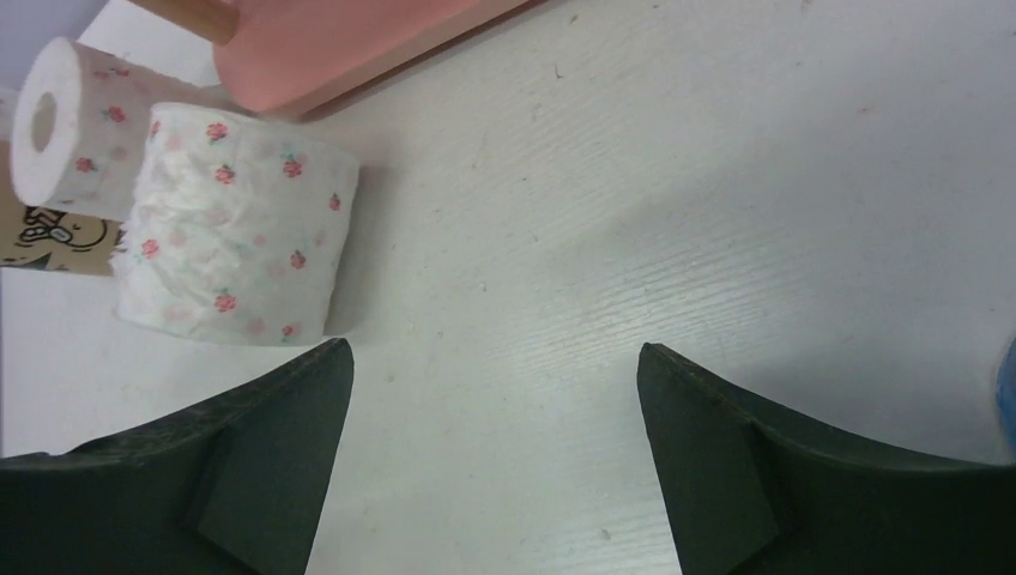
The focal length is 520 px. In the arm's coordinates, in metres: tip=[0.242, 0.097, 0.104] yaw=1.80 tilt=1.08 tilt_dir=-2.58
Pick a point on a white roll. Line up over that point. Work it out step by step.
White roll: at (237, 222)
Spot straight below the gripper: (616, 347)
Offset right in the picture ≈ -0.162 m
Offset up in the picture ≈ 0.061 m
Picture right, in the arm's axes = (cos(yaw), sin(yaw)) = (cos(1.80), sin(1.80)) = (-0.227, 0.974)
Picture up, in the arm's axes = (-sin(yaw), cos(yaw)) = (-0.974, -0.227)
Move = offset right × picture right + offset up × picture up = -0.162 × (-0.227, 0.974) + 0.061 × (-0.974, -0.227) = (-0.023, -0.172) m
New position = tip + move = (0.242, 0.097) + (-0.023, -0.172) = (0.219, -0.075) m
Distance to move = √((-0.023)² + (-0.172)²) = 0.174 m
Lined up to begin with (within 0.02 m)? 0.174 ≥ 0.02, so no
